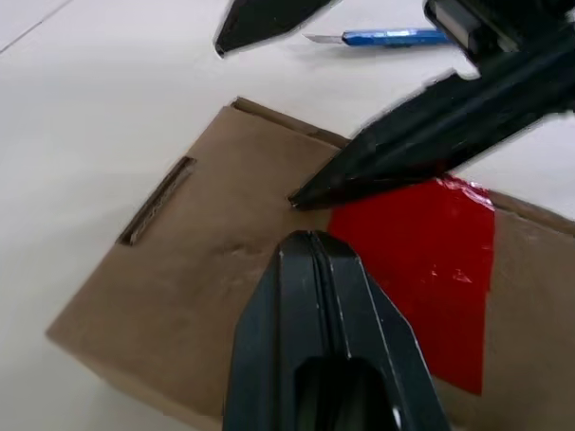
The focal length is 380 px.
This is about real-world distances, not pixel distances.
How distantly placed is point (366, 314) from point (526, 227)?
0.080m

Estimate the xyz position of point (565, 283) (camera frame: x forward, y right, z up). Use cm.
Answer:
(10.5, 7.9, -1.9)

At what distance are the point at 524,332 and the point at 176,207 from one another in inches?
3.96

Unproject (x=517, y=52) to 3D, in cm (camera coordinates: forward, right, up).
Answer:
(9.5, 5.9, 4.2)

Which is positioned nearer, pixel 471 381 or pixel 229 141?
pixel 471 381

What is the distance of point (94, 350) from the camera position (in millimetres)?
85

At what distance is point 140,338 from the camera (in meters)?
0.087

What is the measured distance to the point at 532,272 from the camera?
107mm

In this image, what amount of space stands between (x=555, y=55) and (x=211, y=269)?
0.332 feet

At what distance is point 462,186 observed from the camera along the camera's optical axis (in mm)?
119

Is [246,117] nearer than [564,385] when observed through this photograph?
No

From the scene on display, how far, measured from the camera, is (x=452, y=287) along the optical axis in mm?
101

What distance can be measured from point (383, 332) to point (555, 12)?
0.097m

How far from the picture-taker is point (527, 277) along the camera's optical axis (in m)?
0.106

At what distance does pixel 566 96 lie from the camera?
0.092 metres

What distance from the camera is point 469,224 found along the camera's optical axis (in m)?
0.112

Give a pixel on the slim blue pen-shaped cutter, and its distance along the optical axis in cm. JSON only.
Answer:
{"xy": [391, 36], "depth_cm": 25.0}
